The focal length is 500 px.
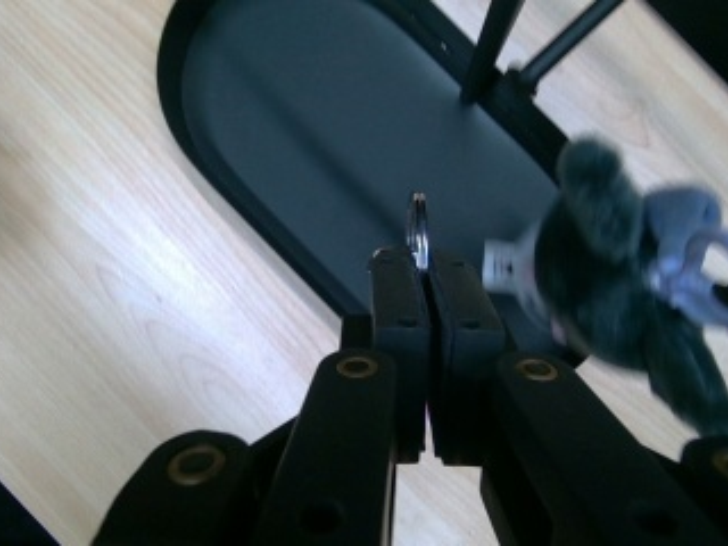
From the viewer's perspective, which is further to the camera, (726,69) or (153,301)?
(153,301)

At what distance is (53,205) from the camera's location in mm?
309

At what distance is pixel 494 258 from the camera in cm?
28.6

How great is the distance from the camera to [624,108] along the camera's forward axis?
11.21 inches

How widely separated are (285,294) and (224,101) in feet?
0.40

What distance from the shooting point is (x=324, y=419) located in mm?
63

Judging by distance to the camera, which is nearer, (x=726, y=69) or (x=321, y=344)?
(x=726, y=69)

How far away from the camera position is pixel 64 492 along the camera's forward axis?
309 mm

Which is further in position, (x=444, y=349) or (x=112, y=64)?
(x=112, y=64)

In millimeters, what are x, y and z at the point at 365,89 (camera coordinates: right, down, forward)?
(1, -108, 292)

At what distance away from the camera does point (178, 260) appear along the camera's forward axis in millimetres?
303

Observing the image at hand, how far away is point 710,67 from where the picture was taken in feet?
0.37

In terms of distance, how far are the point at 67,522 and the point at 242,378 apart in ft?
0.47

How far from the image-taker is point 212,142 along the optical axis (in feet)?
0.98

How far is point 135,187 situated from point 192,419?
5.75 inches

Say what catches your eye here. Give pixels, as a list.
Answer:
- plush keychain (635, 283)

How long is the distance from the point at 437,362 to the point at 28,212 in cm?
32.1

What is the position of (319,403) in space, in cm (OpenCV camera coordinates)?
(-0.6, 1.7, 6.6)
